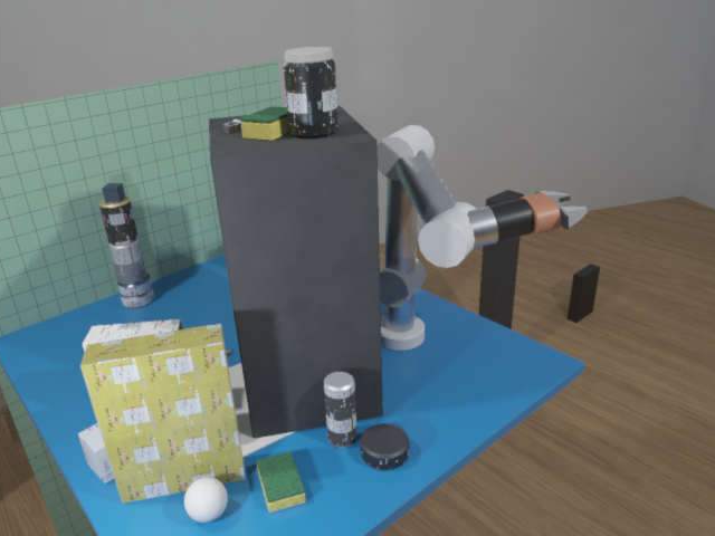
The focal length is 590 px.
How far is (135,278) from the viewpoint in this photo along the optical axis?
1504mm

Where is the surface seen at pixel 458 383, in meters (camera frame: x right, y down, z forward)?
(0.206, 0.235, 1.218)

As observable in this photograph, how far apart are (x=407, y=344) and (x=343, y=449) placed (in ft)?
1.081

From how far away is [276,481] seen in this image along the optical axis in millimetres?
960

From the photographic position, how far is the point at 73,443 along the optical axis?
1.087 meters

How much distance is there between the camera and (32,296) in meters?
1.459

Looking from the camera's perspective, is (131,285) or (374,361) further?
(131,285)

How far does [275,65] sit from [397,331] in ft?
2.961

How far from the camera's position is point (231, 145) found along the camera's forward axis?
907 mm

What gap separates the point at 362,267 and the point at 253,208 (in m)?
0.209

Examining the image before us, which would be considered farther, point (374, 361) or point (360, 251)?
point (374, 361)

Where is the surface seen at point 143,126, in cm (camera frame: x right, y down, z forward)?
(-55.9, -37.0, 151.8)

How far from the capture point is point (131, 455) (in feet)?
3.014

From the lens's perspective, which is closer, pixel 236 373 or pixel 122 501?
pixel 122 501

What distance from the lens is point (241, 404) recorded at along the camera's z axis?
117.2 cm

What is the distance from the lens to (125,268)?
4.865ft

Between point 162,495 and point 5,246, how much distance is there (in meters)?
0.792
